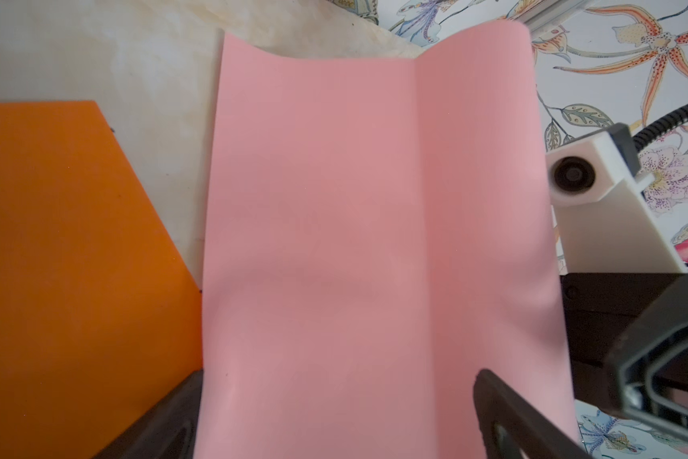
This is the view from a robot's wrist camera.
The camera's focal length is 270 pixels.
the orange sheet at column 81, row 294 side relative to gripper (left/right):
left
